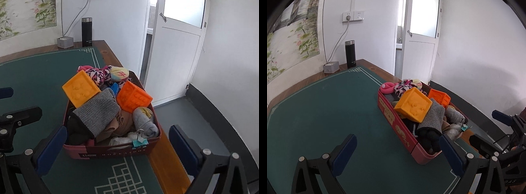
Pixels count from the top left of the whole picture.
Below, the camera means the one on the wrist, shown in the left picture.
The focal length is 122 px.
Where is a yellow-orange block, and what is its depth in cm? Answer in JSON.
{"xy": [80, 91], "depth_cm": 21.9}
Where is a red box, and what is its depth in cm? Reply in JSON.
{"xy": [114, 153], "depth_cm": 19.3}
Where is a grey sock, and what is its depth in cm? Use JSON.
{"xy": [97, 111], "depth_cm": 20.6}
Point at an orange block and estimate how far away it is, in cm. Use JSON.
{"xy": [133, 98], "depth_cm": 24.9}
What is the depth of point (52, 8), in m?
0.633
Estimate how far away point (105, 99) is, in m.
0.214
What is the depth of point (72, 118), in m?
0.187
